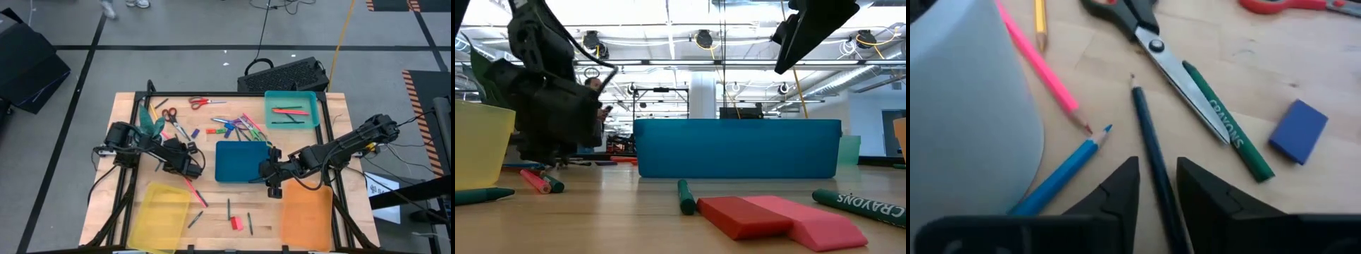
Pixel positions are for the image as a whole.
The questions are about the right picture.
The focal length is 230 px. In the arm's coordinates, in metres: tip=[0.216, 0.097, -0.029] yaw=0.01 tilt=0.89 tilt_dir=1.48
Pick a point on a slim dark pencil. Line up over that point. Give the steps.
Slim dark pencil: pixel (1150, 137)
Going straight down, the gripper lands at: (1158, 170)
Offset right in the image: about -0.004 m
Offset up in the image: about 0.017 m
Image right, in the arm's axes = (cos(yaw), sin(yaw)) = (cos(0.01), sin(0.01)) = (1.000, 0.010)
Image up, in the arm's axes = (-sin(yaw), cos(yaw)) = (-0.010, 1.000)
Move = offset right * image right + offset up * image up = -0.004 * (1.000, 0.010) + 0.017 * (-0.010, 1.000) = (-0.004, 0.017) m
New position = tip + move = (0.216, 0.097) + (-0.004, 0.017) = (0.212, 0.114) m
Length of the move = sqrt((-0.004)^2 + 0.017^2) = 0.017 m
Lined up already (within 0.02 m)? 0.017 < 0.02, so yes
